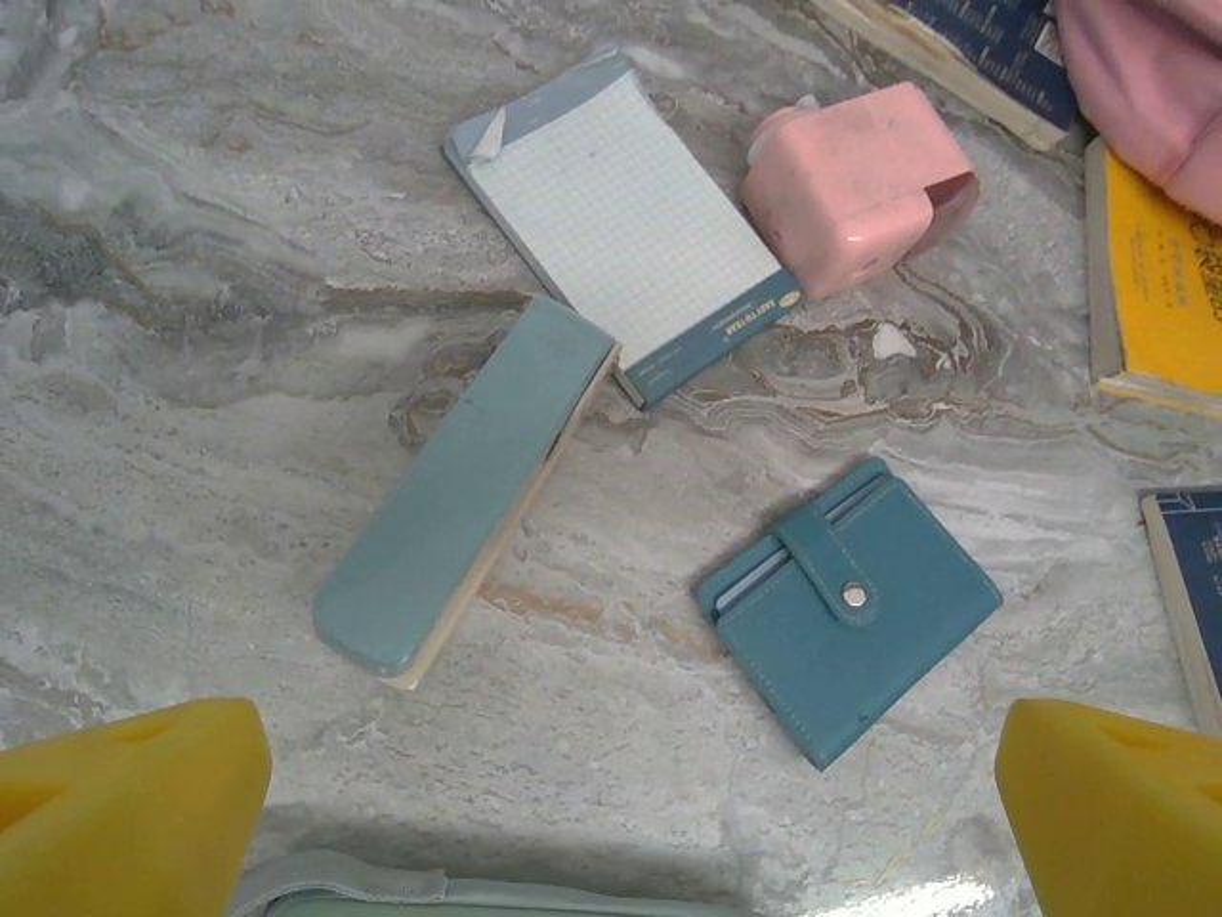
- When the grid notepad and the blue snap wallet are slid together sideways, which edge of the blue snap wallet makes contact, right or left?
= left
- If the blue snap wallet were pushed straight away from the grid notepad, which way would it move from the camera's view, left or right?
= right
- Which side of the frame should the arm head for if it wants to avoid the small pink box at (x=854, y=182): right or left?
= left
